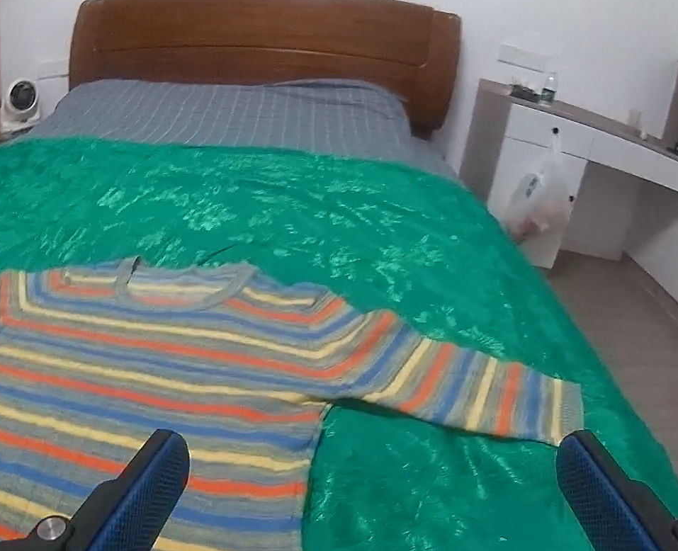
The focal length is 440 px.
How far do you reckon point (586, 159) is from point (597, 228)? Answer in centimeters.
Close to 83 cm.
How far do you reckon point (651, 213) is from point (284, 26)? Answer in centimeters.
Close to 215 cm.
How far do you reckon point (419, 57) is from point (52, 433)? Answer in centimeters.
Close to 192 cm.
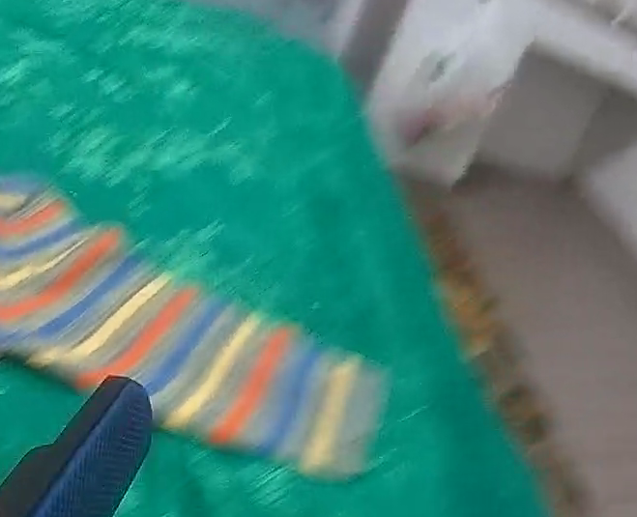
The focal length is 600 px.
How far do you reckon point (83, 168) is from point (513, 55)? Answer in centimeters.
Close to 149 cm.
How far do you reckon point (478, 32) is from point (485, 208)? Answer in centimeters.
Close to 71 cm.
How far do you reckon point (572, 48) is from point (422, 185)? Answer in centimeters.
Close to 67 cm.
